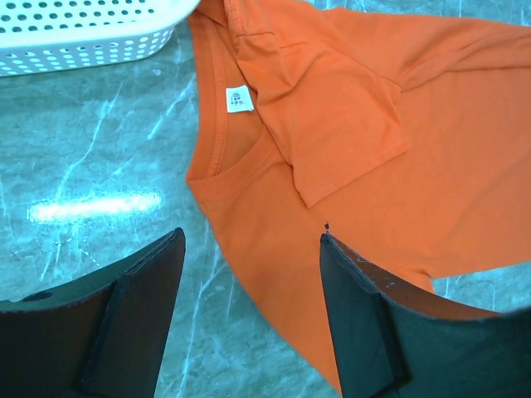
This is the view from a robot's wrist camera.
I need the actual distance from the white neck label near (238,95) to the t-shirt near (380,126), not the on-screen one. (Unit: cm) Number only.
17.0
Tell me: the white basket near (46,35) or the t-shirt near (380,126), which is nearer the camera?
white basket
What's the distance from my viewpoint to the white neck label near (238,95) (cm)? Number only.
32.5
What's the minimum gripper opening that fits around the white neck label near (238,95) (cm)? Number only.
2.5
